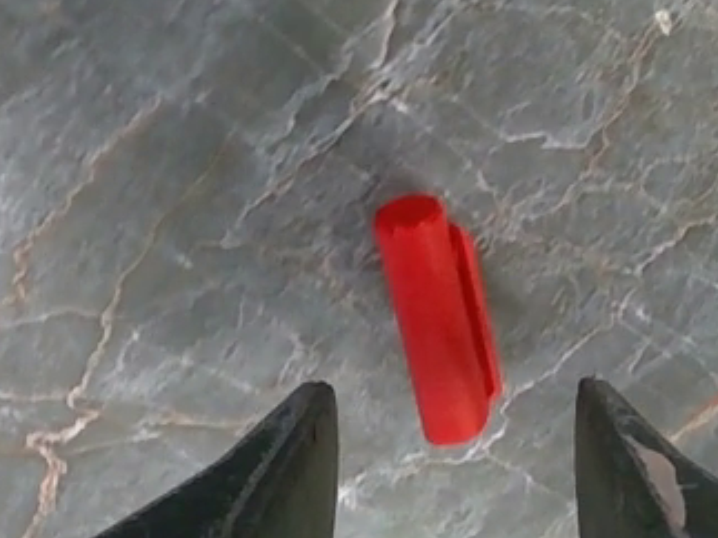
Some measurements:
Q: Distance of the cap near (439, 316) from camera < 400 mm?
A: Yes.
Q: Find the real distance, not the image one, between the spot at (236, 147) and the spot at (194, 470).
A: 6.3 cm.
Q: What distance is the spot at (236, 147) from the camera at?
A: 14.5 cm.
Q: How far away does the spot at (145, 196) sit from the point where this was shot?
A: 14.9 cm.
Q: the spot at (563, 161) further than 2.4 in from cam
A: Yes.
